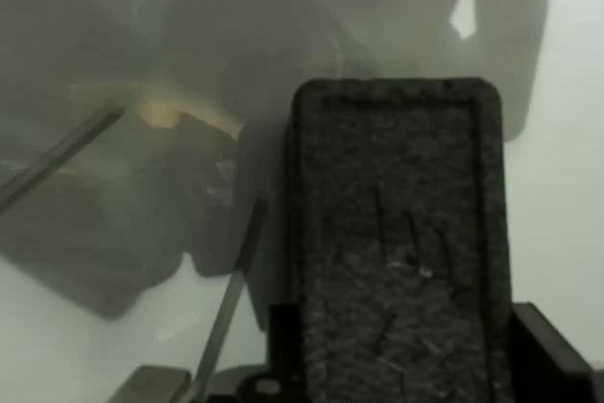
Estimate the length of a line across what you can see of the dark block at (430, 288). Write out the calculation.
Actual size ≈ 4.8 cm
Opposite edges: (294, 299), (508, 283)
Size in pixels = √((508 − 294)² + (299 − 283)²) = 215 px
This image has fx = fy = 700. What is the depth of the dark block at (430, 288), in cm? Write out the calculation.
Distance = focal length × actual size ÷ size in pixels = 700 × 4.8 ÷ 215 = 15.6 cm
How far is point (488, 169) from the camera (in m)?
0.166
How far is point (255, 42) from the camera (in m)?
0.193
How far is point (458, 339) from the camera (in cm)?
15.6
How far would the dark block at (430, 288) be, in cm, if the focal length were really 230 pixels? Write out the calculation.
Distance = focal length × actual size ÷ size in pixels = 230 × 4.8 ÷ 215 = 5.1 cm
